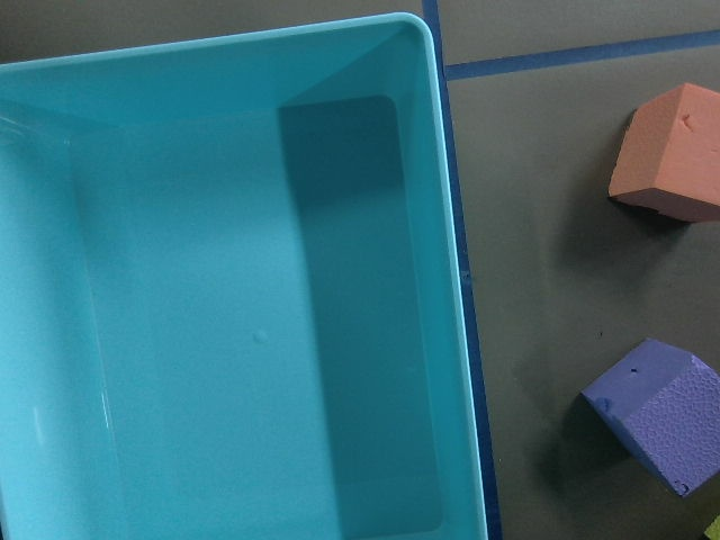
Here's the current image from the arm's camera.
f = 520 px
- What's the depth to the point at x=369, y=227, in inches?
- 14.0 inches
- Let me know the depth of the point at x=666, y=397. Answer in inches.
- 12.0 inches
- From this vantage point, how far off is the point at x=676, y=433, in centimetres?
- 30.6 centimetres
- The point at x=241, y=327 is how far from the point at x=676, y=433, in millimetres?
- 279 millimetres
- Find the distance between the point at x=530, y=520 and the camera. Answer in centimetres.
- 37.1 centimetres
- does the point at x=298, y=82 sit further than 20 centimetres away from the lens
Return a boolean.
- true
